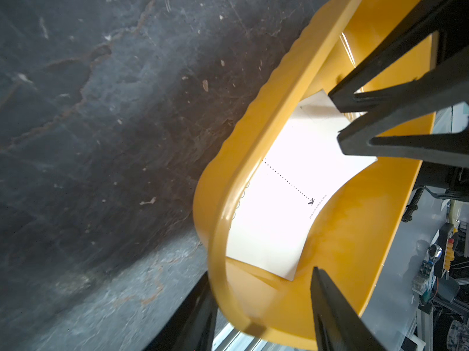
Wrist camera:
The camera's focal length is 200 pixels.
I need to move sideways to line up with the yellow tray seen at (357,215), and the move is 9.0 centimeters right.
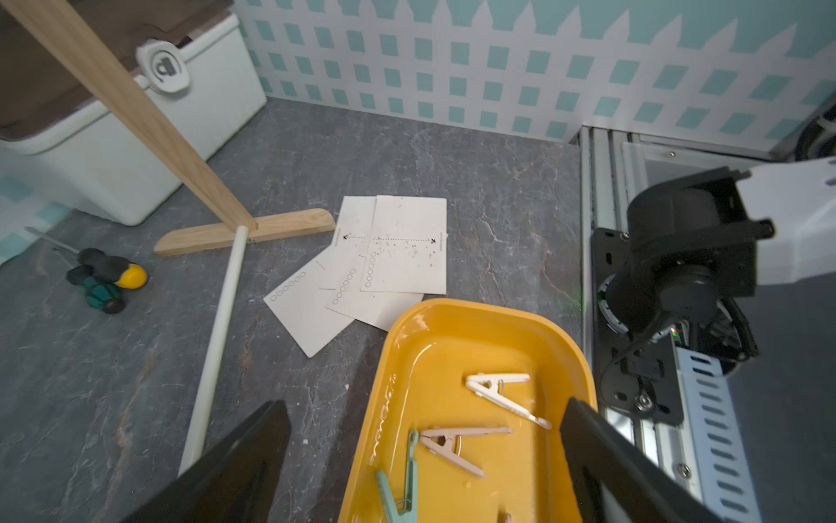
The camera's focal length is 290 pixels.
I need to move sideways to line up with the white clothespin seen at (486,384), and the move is 6.2 centimeters right.
